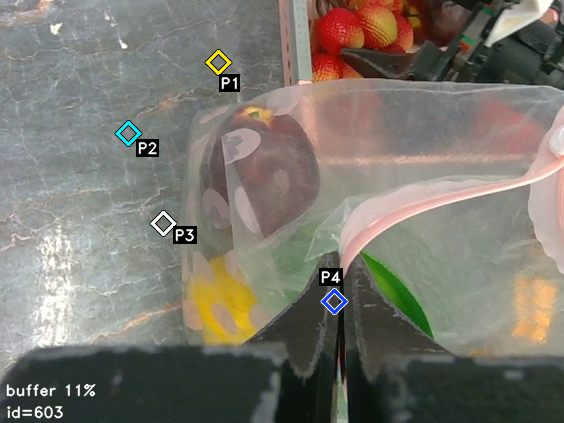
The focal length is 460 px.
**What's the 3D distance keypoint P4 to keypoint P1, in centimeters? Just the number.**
35.3

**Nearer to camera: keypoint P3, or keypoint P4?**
keypoint P4

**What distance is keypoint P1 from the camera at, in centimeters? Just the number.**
41.4

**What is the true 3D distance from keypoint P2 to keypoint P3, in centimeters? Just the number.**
7.8

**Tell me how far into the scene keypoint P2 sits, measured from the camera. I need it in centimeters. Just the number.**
39.1

